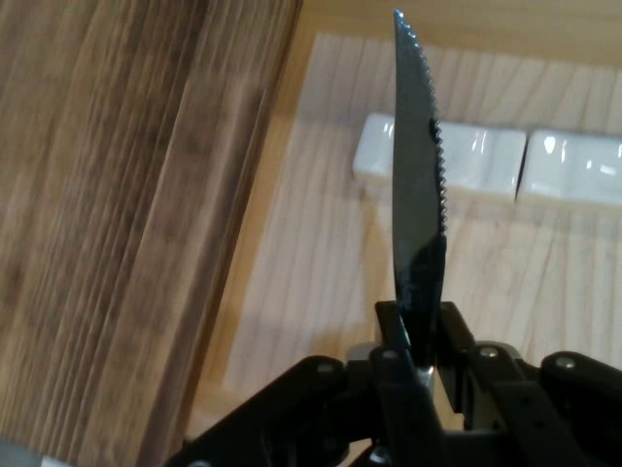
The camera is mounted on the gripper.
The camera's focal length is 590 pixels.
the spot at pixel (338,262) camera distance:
0.413 m
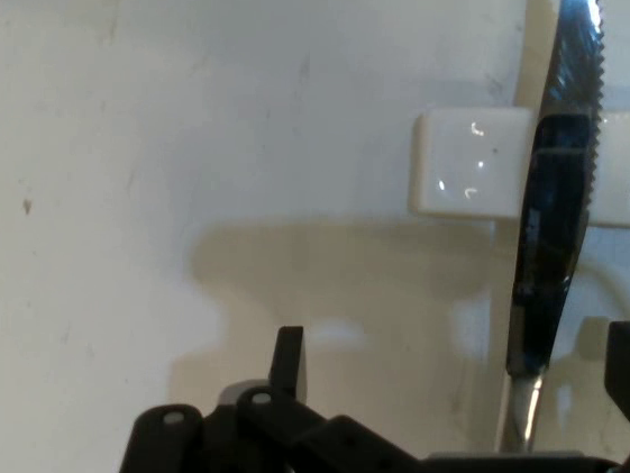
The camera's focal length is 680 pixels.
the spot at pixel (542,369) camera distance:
0.198 m
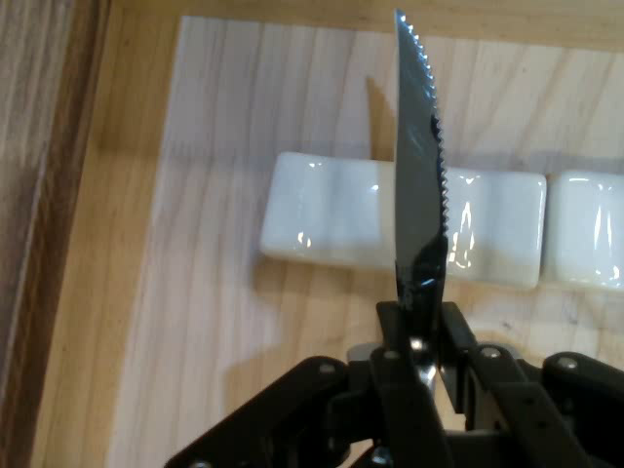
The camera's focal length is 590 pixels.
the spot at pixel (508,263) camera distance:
0.218 m
